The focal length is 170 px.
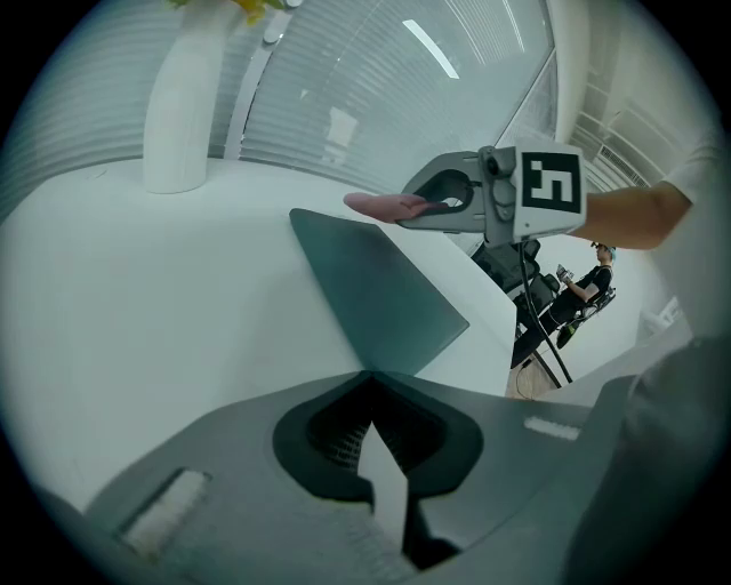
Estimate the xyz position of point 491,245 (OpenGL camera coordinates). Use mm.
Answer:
(127, 44, -151)

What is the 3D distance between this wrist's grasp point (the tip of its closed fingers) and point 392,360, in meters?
0.03

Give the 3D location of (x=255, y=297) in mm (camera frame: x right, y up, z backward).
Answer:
(-84, -7, -117)

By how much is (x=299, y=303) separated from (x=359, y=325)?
51 mm

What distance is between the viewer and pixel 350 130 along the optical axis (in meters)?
0.38

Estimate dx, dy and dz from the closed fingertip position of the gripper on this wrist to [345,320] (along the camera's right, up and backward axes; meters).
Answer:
(-0.025, 0.028, -0.026)

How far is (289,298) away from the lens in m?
0.13

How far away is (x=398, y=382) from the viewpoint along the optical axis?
8.6cm

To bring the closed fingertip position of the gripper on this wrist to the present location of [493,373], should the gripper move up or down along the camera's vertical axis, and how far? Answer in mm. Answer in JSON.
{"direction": "down", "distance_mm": 57}

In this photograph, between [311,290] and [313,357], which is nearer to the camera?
[313,357]

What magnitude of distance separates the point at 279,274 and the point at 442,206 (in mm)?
194

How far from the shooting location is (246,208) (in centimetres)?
18.2

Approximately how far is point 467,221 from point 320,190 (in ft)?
1.03

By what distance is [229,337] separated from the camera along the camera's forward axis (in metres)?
0.09

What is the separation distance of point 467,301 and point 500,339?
93 mm

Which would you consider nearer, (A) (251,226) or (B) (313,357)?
(B) (313,357)

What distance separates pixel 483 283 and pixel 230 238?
0.55 meters

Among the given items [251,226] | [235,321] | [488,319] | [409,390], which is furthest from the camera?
[488,319]

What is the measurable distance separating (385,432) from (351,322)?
0.267ft

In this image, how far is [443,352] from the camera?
0.17 meters

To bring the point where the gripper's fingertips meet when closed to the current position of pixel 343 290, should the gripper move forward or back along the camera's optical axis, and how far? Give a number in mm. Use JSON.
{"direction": "forward", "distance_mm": 46}

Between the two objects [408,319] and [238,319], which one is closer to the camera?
[238,319]

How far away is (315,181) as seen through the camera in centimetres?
37.8

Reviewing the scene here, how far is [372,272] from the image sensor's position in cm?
19.5

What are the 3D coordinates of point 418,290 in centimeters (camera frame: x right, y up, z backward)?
(6.6, -0.3, -21.3)

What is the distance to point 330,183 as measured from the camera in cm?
42.1

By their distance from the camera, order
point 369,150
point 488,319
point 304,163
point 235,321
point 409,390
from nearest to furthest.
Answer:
point 409,390
point 235,321
point 488,319
point 304,163
point 369,150
